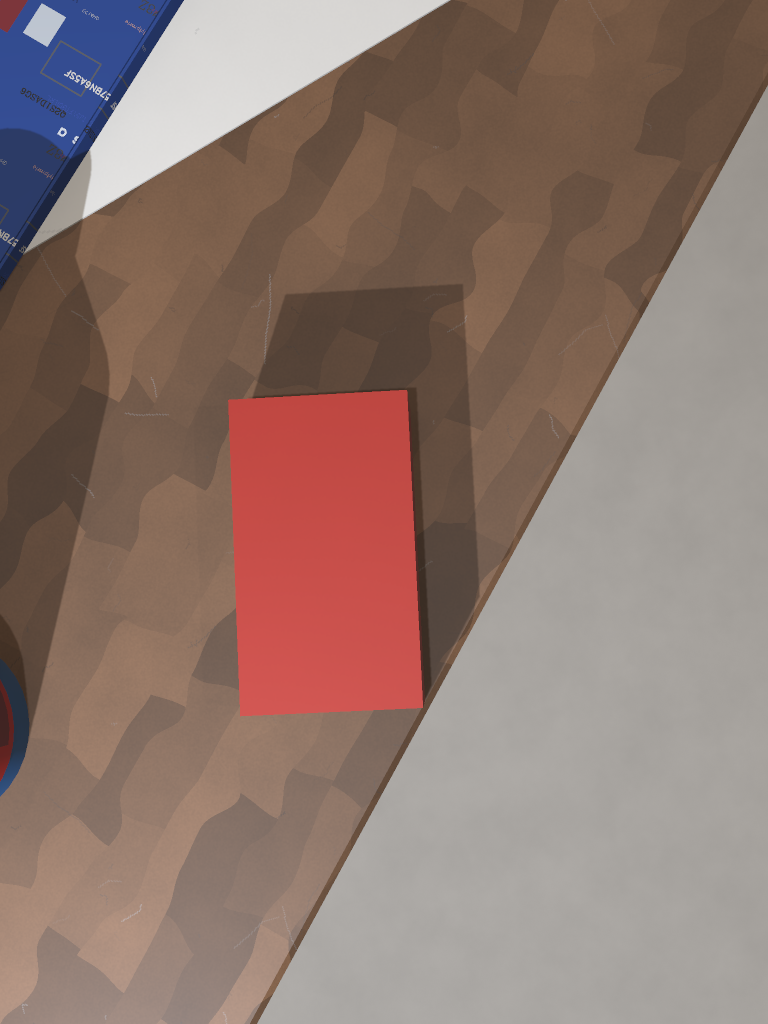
- In the actual world, the block at (325,553) is how far from the spot at pixel (364,471)? Answer in a sentence.
- That's roughly 0.026 m.
- The block at (325,553): less than 0.25 m from camera? True or false?
- False
- Tell me the distance from the viewpoint to the spot at pixel (192,1003). Answer in a sentence.
- It's about 0.402 m away.
- Looking at this photo, what's the depth of the spot at pixel (364,471)? Tell me briefly.
- Depth: 0.379 m.
- what depth is the spot at pixel (322,561) at
Tell me briefly.
- Roughly 0.377 m from the viewpoint.
- Measure the spot at pixel (413,578) to the spot at pixel (192,1003), straight line. Answer in a sentence.
- I get 0.150 m.
- Estimate the camera's range to the spot at pixel (431,45). Tell me briefly.
- Somewhere near 0.424 m.
